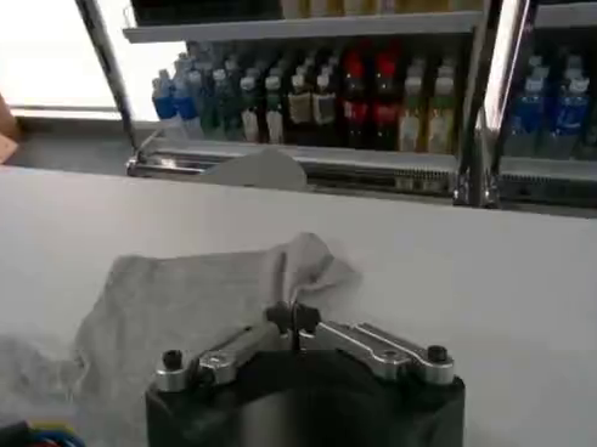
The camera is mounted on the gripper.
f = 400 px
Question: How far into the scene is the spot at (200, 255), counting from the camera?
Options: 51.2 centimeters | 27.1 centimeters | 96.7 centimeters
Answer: 27.1 centimeters

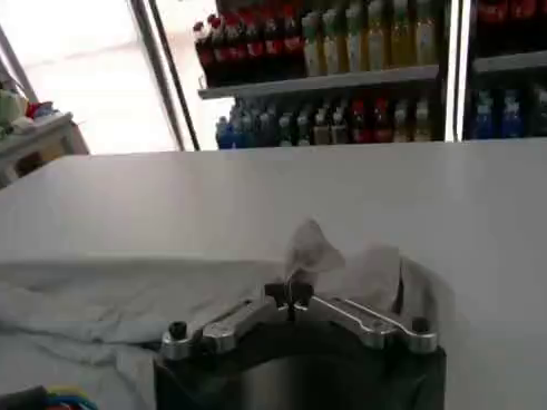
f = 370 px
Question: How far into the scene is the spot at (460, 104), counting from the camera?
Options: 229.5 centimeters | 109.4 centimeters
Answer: 109.4 centimeters

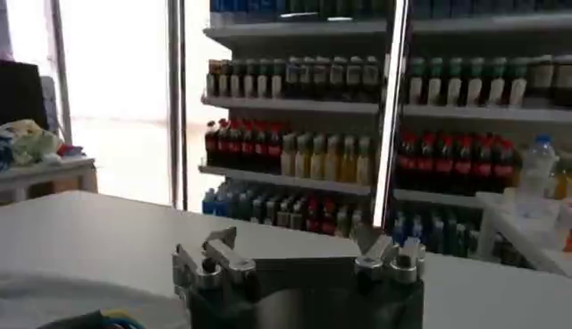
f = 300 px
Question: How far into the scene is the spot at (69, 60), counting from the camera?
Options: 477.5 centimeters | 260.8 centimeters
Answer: 260.8 centimeters

